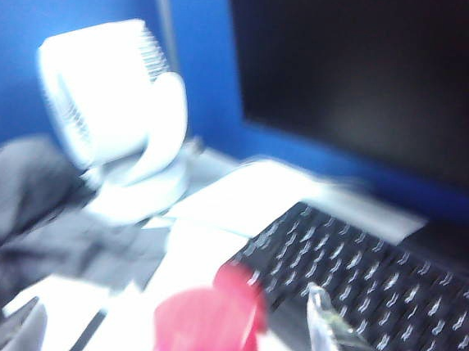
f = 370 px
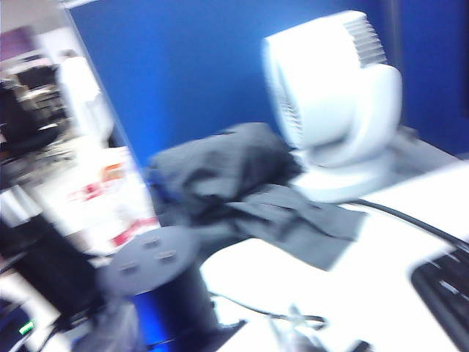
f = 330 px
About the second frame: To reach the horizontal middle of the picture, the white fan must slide left.
